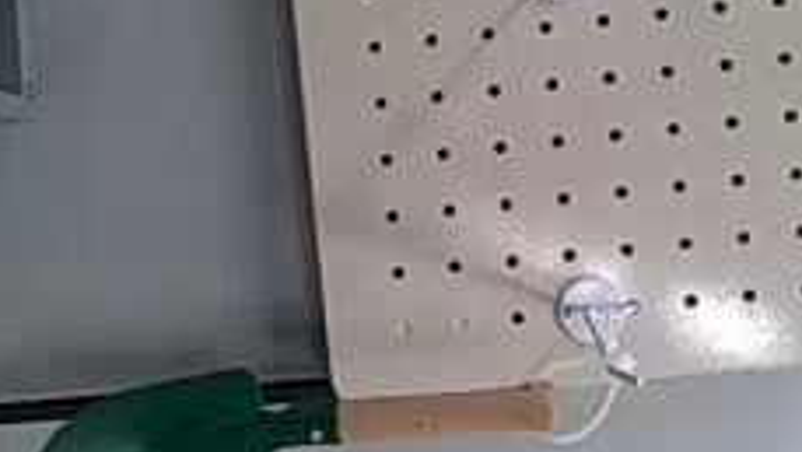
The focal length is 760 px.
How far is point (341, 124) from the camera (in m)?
0.391
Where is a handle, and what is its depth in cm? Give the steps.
Position in the image: (499, 411)
Opposite edges: (340, 420), (550, 407)
Span in pixels = √((550 - 340)² + (420 - 407)²) = 210 px
Physical span ≈ 8.2 cm
Distance = focal length · physical span / span in pixels = 760 · 8.2 / 210 = 29.7 cm
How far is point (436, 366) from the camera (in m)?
0.389
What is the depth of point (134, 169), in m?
0.429
